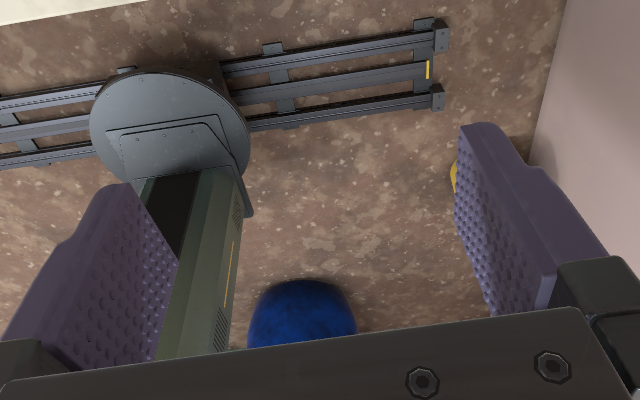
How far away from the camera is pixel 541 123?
1.447 meters

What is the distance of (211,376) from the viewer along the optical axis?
0.065m

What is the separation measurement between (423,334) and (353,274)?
197.9cm

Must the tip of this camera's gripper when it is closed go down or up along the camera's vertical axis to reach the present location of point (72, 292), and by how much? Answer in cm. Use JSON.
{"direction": "down", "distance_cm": 2.0}

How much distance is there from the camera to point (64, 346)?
3.42 inches

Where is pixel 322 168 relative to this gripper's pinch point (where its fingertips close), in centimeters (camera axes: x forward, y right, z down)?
(143.4, 1.5, -11.8)

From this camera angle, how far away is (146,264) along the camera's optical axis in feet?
0.405

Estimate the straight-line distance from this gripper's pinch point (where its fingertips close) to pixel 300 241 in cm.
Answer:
171.2

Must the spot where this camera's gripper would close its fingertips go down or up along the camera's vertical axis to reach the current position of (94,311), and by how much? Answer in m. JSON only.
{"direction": "down", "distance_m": 0.025}

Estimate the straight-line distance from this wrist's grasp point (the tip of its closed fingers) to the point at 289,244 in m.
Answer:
1.726

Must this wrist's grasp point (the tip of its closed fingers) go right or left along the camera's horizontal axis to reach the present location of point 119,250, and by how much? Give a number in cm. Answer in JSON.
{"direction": "left", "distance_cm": 4.8}

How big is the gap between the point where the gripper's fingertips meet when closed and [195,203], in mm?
1034

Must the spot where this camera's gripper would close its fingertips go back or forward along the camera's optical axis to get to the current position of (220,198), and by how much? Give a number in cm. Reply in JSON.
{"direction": "forward", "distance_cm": 101.4}

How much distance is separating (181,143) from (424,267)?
4.301ft

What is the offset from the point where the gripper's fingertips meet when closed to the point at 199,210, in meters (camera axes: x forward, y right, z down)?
(0.959, -0.308, 0.027)

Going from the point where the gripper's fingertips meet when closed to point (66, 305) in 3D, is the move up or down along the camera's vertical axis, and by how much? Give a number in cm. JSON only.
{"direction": "down", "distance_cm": 2.2}

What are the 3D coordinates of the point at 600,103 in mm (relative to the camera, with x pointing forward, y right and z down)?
(1114, 746, -257)

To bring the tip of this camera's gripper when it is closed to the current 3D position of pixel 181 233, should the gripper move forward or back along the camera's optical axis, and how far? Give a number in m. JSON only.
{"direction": "forward", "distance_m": 0.904}

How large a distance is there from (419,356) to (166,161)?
122.7 cm

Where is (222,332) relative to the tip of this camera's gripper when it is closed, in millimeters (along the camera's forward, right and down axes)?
(812, -214, 298)
